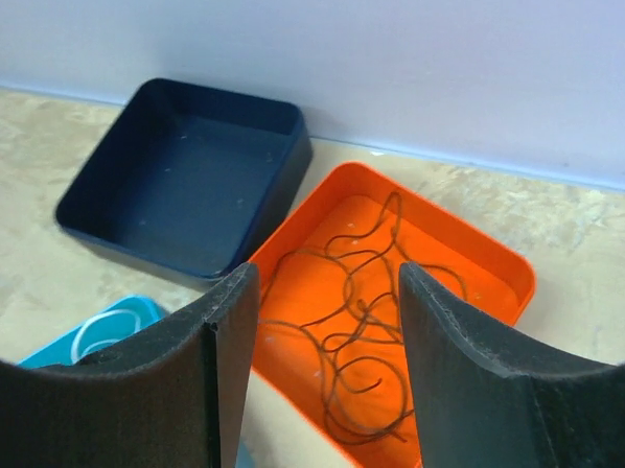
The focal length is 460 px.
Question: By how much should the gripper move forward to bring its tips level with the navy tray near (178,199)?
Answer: That'd be 226 mm.

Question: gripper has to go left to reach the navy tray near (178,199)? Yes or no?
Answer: Yes

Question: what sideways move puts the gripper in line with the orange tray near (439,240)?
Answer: Close to 96 mm to the right.

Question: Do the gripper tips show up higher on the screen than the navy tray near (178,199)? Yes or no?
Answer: No.

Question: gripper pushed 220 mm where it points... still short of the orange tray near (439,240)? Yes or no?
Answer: No

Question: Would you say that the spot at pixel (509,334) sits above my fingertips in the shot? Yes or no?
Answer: No.

